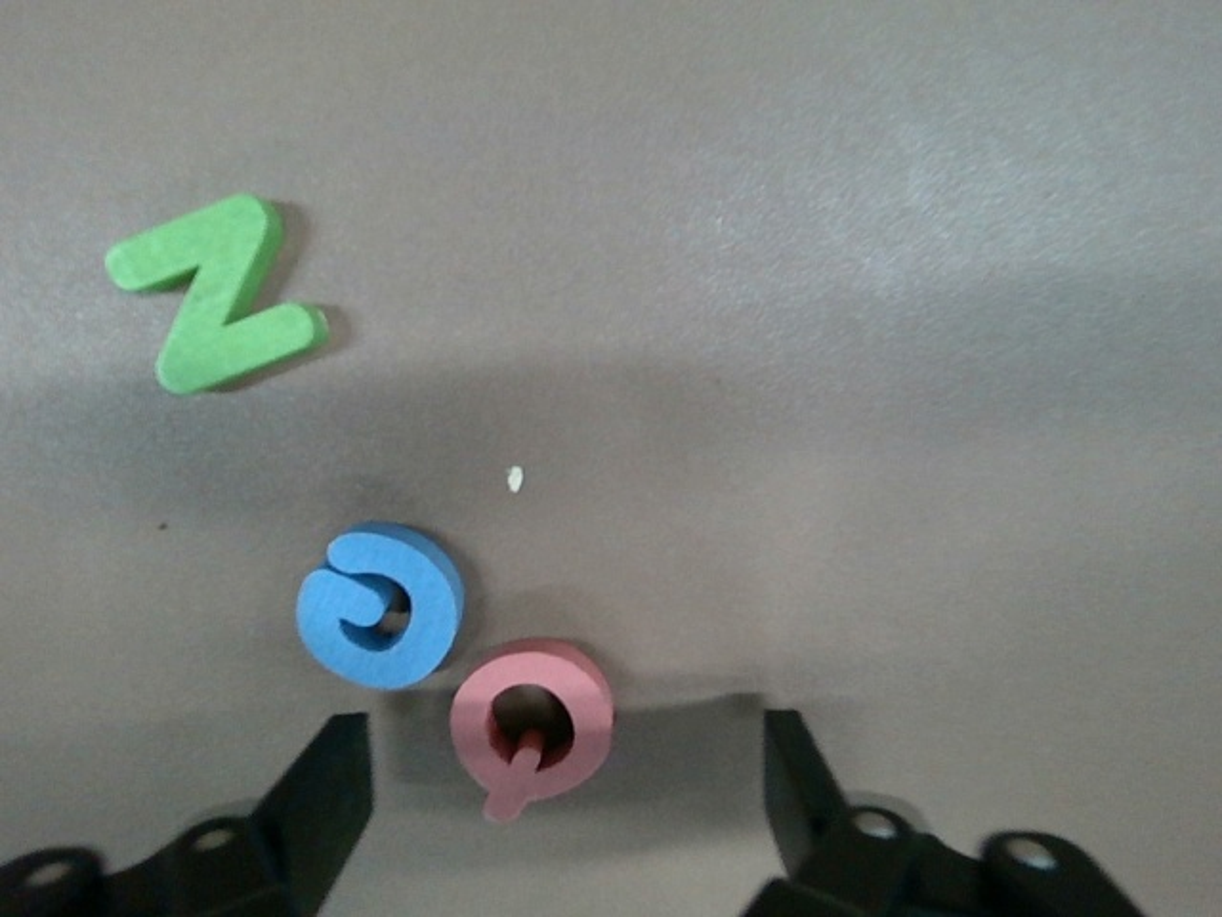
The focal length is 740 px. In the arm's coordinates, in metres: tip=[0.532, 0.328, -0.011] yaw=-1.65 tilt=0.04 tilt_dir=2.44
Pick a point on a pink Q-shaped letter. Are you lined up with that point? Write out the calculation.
Pink Q-shaped letter: pixel (527, 721)
Going straight down, the gripper lands at: (567, 730)
Offset right in the picture ≈ -0.008 m
Offset up in the picture ≈ 0.007 m
Picture right, in the arm's axes = (cos(yaw), sin(yaw)) = (cos(-1.65), sin(-1.65)) = (-0.079, -0.997)
Picture up, in the arm's axes = (-sin(yaw), cos(yaw)) = (0.997, -0.079)
Move = offset right × picture right + offset up × picture up = -0.008 × (-0.079, -0.997) + 0.007 × (0.997, -0.079) = (0.008, 0.007) m
Goal = tip + move = (0.532, 0.328) + (0.008, 0.007) = (0.540, 0.335) m
Distance to move = √(0.008² + 0.007²) = 0.011 m
Lined up (within 0.02 m)? 0.011 < 0.02, so yes
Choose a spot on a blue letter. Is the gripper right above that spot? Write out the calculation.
Blue letter: pixel (377, 602)
Going straight down, the gripper lands at: (567, 730)
Offset right in the picture ≈ -0.035 m
Offset up in the picture ≈ 0.036 m
Picture right, in the arm's axes = (cos(yaw), sin(yaw)) = (cos(-1.65), sin(-1.65)) = (-0.079, -0.997)
Picture up, in the arm's axes = (-sin(yaw), cos(yaw)) = (0.997, -0.079)
Move = offset right × picture right + offset up × picture up = -0.035 × (-0.079, -0.997) + 0.036 × (0.997, -0.079) = (0.039, 0.032) m
Goal = tip + move = (0.532, 0.328) + (0.039, 0.032) = (0.571, 0.360) m
Distance to move = √(0.039² + 0.032²) = 0.050 m
Lined up (within 0.02 m)? 0.050 ≥ 0.02, so no
